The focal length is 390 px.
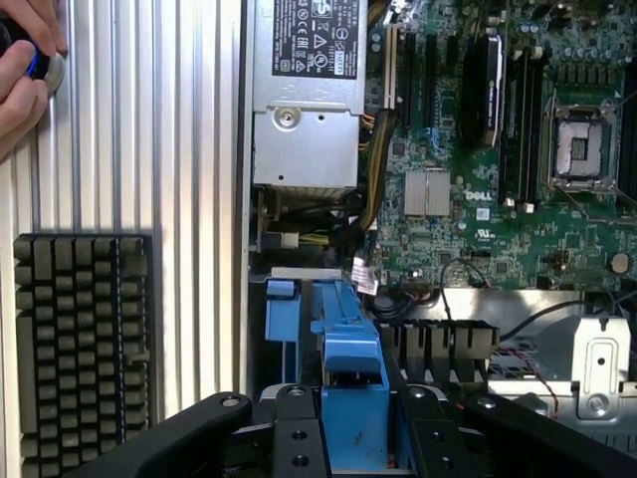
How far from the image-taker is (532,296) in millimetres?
408

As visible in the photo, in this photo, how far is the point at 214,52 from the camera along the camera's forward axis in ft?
1.301

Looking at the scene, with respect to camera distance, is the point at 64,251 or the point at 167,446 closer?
the point at 167,446

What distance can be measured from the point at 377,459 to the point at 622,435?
1.078 ft

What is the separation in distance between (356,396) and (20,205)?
42.9cm

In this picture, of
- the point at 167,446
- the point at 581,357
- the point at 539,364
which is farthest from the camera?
the point at 539,364

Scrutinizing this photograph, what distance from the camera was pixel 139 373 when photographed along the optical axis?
376mm

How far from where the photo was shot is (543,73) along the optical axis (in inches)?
15.16

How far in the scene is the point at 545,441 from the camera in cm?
8.3

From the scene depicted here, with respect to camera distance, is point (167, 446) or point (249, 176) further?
point (249, 176)

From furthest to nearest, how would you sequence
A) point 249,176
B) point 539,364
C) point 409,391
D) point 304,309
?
1. point 539,364
2. point 304,309
3. point 249,176
4. point 409,391

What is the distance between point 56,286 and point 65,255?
0.031 metres

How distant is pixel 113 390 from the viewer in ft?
1.225

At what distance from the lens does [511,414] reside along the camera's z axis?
0.308 feet

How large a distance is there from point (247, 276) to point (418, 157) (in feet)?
0.761

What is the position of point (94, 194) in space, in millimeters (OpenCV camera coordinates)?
(-230, -50, 398)

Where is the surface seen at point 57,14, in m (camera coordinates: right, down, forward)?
(-0.263, -0.231, 0.391)

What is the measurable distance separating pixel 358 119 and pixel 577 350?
26.3cm

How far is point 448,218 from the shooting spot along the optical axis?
0.391m

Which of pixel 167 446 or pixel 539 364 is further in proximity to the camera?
pixel 539 364

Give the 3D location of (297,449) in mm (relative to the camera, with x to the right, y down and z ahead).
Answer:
(-4, 43, 82)

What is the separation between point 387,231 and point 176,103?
0.825 feet

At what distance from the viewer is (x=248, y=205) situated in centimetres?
23.2
